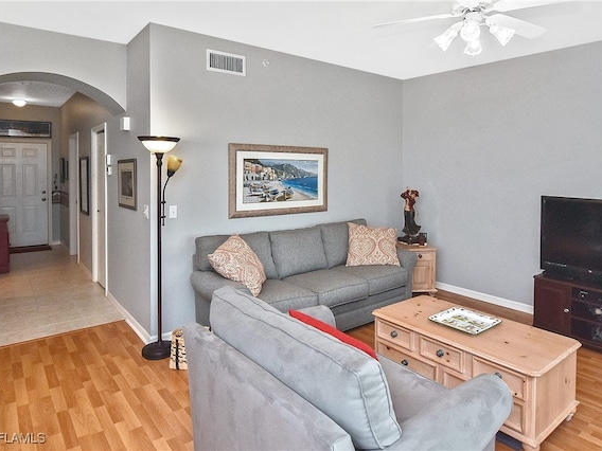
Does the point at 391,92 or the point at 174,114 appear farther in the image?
the point at 391,92

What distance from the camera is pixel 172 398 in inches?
112

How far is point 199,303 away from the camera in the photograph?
12.1 ft

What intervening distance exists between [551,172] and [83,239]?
20.6 feet

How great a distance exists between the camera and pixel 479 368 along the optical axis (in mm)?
2474

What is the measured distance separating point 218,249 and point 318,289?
2.97ft

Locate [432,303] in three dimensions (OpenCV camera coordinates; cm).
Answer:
(103, 61, 330)

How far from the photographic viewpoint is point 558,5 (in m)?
3.06

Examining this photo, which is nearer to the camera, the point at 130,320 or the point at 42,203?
the point at 130,320

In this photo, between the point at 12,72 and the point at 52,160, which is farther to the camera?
the point at 52,160

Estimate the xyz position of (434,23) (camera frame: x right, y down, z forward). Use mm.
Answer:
(1094, -1658, 3483)

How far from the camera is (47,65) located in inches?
146

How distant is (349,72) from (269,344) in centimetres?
410

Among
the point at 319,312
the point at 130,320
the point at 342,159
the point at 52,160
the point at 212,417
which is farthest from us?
the point at 52,160

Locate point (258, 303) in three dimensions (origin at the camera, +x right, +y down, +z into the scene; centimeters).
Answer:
(-20, 36, 198)

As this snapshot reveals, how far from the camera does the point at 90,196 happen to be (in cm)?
589

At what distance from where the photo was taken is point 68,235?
7819mm

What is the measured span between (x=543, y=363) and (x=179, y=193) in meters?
3.01

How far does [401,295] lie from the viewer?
4.39 m

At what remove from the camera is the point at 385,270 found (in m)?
4.22

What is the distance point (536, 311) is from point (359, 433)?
10.8ft

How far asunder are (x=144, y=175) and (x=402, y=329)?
251 centimetres

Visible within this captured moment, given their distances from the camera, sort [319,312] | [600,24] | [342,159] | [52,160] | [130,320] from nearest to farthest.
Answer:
[319,312], [600,24], [130,320], [342,159], [52,160]
